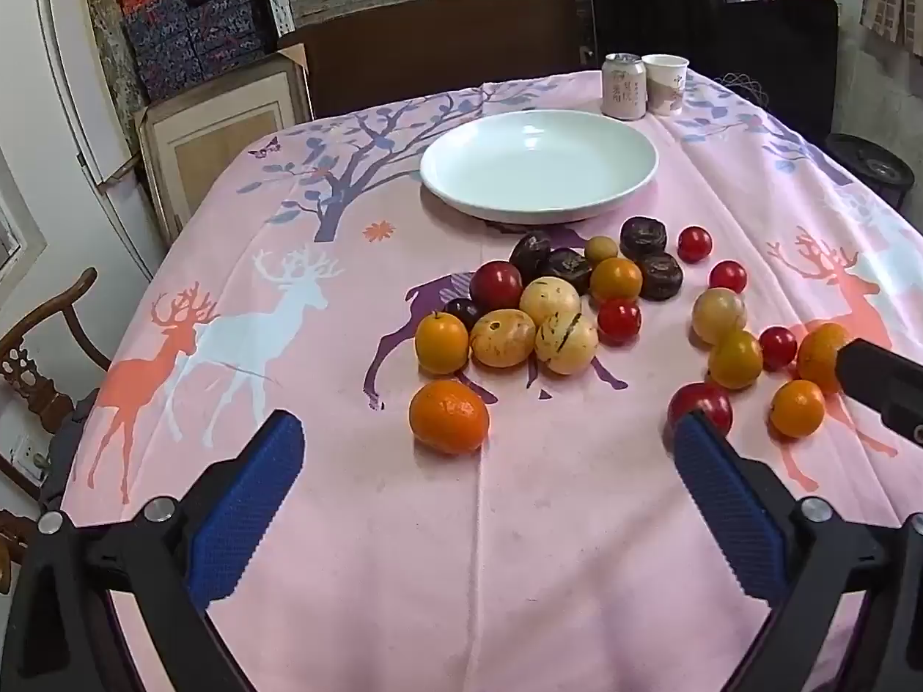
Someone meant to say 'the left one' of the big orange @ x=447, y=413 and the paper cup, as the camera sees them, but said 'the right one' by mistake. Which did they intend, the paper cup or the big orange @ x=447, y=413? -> the big orange
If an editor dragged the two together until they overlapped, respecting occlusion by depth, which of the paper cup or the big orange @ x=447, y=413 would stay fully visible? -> the big orange
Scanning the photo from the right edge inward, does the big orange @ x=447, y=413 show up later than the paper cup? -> yes
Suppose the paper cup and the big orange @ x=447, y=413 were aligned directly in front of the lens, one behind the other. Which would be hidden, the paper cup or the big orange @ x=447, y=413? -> the paper cup
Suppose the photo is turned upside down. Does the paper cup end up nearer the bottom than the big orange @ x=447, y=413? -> yes
